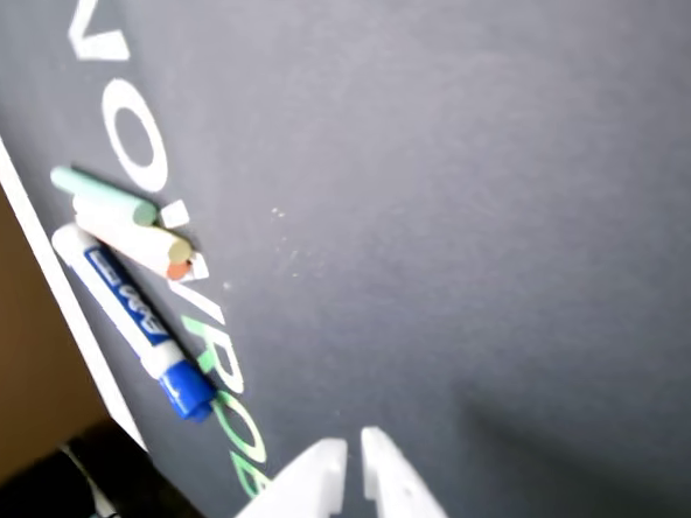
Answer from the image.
**Question:** Find the real distance, not the image one, between the surface at (360, 48) and the mat at (456, 205).
A: 2.7 in
B: 1.3 in
**Answer:** B: 1.3 in

**Question:** How far into the scene is the surface at (312, 369), counting from the camera?
A: 5.1 in
B: 2.6 in
**Answer:** A: 5.1 in

**Question:** For the surface at (103, 144) and the surface at (360, 48), how much farther from the camera is the first?
A: 3.5 in
B: 5.8 in
**Answer:** A: 3.5 in

**Question:** Depth estimate for the surface at (467, 280), please.
A: 1.6 in
B: 3.1 in
C: 0.8 in
D: 6.2 in
**Answer:** B: 3.1 in

**Question:** How far from the camera would you say the mat at (456, 205) is?
A: 2.9 in
B: 4.4 in
C: 1.9 in
D: 1.3 in
**Answer:** A: 2.9 in

**Question:** how far between the surface at (103, 144) and the surface at (467, 280)
A: 13.2 in
B: 2.8 in
C: 6.1 in
**Answer:** C: 6.1 in

**Question:** How far is the surface at (611, 385) located from the surface at (579, 278)?
**Answer:** 0.8 in.

